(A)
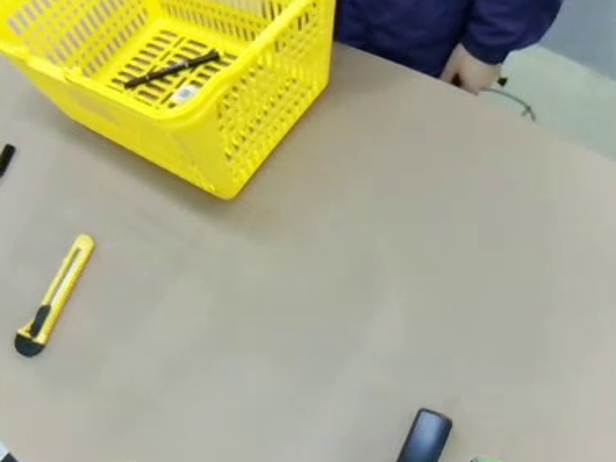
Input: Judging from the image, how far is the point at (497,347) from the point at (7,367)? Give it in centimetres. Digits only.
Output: 49.6
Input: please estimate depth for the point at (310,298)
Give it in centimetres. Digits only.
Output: 55.8
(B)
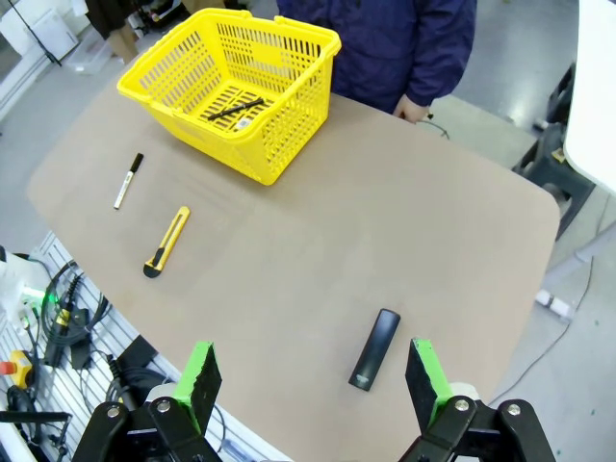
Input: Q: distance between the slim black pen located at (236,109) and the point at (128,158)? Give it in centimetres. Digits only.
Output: 27.5
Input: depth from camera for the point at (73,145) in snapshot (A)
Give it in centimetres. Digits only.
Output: 69.9
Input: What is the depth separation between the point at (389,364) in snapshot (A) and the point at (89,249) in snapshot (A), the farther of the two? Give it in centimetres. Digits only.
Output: 9.3
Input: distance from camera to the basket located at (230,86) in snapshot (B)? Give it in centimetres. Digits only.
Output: 73.0
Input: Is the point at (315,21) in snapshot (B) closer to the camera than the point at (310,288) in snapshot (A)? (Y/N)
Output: N
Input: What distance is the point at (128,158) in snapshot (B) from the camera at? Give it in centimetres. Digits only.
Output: 71.2
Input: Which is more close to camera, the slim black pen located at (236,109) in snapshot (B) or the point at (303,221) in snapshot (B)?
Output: point at (303,221) in snapshot (B)
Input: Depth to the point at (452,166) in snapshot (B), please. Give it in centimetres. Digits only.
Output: 57.7
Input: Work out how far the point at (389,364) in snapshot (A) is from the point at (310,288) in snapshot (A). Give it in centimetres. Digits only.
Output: 10.4
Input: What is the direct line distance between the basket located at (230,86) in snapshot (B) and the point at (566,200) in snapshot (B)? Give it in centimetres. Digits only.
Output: 167.6
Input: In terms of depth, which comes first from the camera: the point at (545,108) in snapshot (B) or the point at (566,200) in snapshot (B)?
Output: point at (566,200) in snapshot (B)
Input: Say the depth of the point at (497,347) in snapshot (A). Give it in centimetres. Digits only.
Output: 51.1
